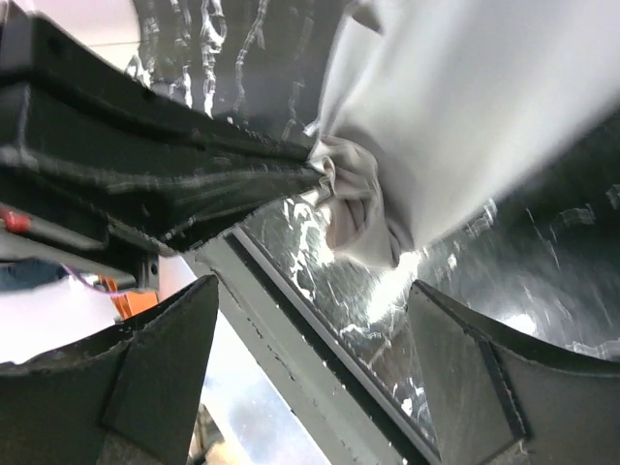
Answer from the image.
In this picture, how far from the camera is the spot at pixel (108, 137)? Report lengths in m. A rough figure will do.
around 0.12 m
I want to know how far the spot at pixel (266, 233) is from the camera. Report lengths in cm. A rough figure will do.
around 29 cm
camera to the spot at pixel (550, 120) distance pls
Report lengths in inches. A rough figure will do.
around 5 in
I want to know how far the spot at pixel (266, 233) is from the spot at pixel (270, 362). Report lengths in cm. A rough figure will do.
around 15 cm
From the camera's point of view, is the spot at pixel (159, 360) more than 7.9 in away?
no
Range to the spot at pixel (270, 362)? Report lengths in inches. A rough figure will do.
around 15 in
